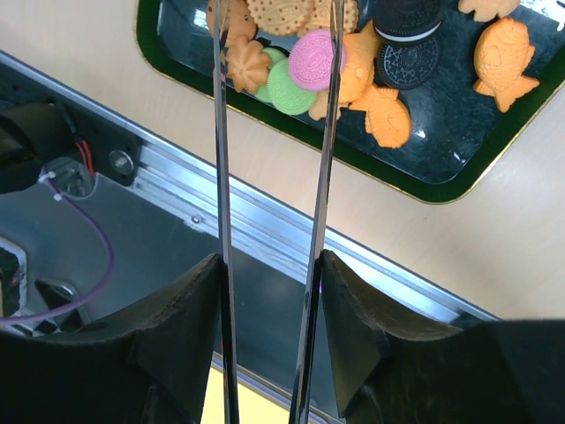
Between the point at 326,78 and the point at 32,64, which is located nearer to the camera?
the point at 326,78

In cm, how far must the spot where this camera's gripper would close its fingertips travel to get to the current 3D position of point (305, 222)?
23.2

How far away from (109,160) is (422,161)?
1.105 ft

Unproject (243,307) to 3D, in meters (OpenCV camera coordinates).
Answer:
(-0.057, 0.131, 0.490)

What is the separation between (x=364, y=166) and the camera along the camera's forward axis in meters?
0.303

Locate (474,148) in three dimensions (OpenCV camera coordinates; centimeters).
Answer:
(15.7, -5.4, 28.5)

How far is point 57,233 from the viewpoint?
515mm

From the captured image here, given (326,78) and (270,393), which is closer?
(326,78)

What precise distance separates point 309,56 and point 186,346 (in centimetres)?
22.5

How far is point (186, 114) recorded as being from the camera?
0.348 meters

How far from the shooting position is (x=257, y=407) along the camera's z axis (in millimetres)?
522

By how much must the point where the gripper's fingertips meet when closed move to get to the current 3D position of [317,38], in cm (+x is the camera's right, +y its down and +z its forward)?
(2.9, -14.6, 10.1)

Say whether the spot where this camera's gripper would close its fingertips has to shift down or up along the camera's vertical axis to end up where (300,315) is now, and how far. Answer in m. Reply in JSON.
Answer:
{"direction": "down", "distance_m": 0.115}

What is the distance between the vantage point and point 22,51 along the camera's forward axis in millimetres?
362

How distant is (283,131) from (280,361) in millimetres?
381

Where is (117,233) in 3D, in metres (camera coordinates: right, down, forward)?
(-0.228, 0.026, 0.476)

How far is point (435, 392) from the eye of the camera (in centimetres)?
4.5

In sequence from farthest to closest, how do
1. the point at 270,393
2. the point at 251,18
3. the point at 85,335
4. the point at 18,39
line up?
the point at 270,393
the point at 18,39
the point at 251,18
the point at 85,335

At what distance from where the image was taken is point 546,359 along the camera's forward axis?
3.1cm

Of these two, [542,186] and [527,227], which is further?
[527,227]

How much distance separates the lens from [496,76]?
238 millimetres

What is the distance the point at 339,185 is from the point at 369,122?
0.077 metres

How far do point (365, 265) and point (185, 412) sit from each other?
1.051ft

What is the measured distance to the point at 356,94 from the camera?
26.1 cm

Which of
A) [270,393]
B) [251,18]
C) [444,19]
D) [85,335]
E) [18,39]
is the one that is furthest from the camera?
[270,393]

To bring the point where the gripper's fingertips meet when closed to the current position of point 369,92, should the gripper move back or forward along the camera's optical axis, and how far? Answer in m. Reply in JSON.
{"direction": "forward", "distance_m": 0.122}

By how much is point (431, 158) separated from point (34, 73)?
16.33 inches
